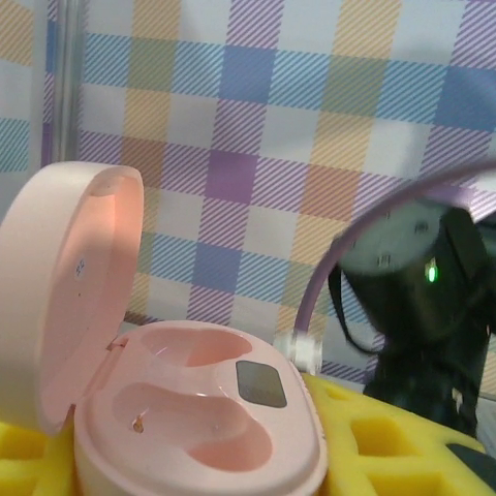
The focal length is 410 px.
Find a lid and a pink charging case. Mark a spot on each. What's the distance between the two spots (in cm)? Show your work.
Lid: at (33, 295), depth ≈ 5.2 cm
Pink charging case: at (192, 408), depth ≈ 6.9 cm
Difference across the image ≈ 2.9 cm
Depth difference = 6.9 - 5.2 = 1.7 cm
Straight-line distance = sqrt(difference across the image^2 + depth difference^2) = sqrt(2.9^2 + 1.7^2) = 3.4 cm
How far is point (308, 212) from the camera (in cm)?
72.0
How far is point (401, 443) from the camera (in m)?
0.066
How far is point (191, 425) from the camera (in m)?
0.067
